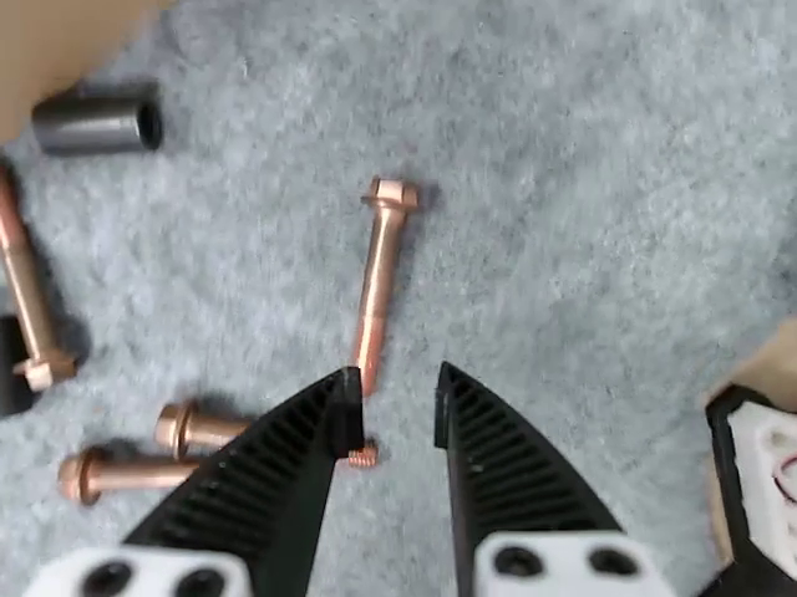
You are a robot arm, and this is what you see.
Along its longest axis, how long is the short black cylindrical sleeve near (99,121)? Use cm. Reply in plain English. The overall length of the short black cylindrical sleeve near (99,121) works out to 4.1 centimeters.
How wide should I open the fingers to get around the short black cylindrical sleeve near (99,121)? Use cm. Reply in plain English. The real-world width of the short black cylindrical sleeve near (99,121) is close to 1.8 centimeters.
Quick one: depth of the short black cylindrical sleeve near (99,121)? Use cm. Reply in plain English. The scene depth at the short black cylindrical sleeve near (99,121) is 18.7 centimeters.
